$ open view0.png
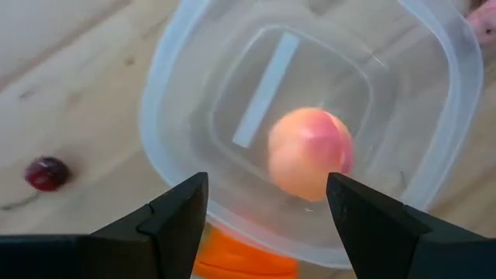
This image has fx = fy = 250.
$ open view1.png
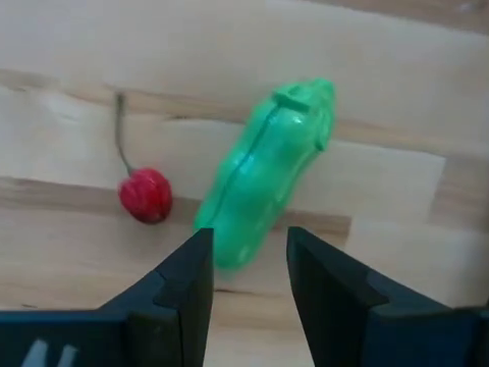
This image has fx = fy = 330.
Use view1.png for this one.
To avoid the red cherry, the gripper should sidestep right.
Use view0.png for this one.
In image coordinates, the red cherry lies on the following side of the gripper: left.
